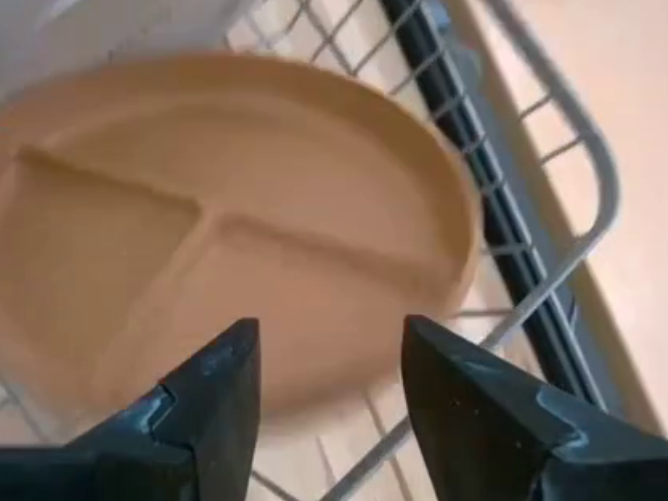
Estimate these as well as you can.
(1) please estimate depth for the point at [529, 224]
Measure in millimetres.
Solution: Estimated at 443 millimetres.
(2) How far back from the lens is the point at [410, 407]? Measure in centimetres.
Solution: Approximately 10.1 centimetres.
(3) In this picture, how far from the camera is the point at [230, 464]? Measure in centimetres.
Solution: Somewhere near 7.4 centimetres.
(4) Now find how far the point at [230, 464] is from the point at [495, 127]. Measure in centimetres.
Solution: I get 43.7 centimetres.
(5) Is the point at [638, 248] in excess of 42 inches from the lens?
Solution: no
